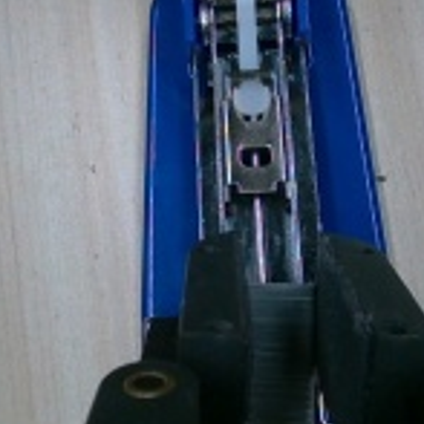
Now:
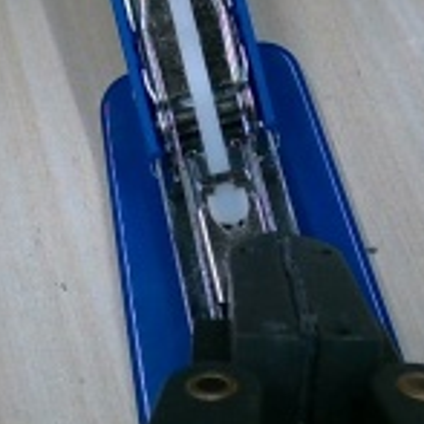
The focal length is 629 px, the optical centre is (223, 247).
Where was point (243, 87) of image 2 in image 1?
[284, 0]
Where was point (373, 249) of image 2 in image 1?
[382, 177]
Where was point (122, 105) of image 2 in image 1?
[171, 6]
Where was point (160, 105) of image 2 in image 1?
[204, 2]
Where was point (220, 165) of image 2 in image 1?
[250, 65]
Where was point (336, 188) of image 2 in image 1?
[356, 114]
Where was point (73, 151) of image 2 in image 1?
[119, 46]
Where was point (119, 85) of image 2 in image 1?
out of view
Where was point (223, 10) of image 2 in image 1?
out of view
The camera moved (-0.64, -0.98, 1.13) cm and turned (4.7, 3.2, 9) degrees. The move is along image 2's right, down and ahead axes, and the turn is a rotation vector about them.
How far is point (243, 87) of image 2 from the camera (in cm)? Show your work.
Match in image 1: (284, 0)
Lens distortion: small
Corrected for the turn = (284, 0) rotated by (-4.7, -3.2, -9) degrees = (213, 55)
Disparity in y = 55 − 87 = -32 px
Pixels from centre = 55 − 247 = -192 px
Depth = (focal length × move down − pixels from centre × move ahead) / disparity = (629 × (-0.98) − (-192) × 1.13) / (-32) = (-616.42 − (-216.96)) / (-32) = -399.46 / (-32) = 12.5 cm
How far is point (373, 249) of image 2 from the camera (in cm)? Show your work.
Match in image 1: (382, 177)
Lens distortion: small
Corrected for the turn = (382, 177) rotated by (-4.7, -3.2, -9) degrees = (336, 208)
Disparity in y = 208 − 249 = -41 px
Pixels from centre = 208 − 247 = -39 px
Depth = (focal length × move down − pixels from centre × move ahead) / disparity = (629 × (-0.98) − (-39) × 1.13) / (-41) = (-616.42 − (-44.07)) / (-41) = -572.35 / (-41) = 14.0 cm
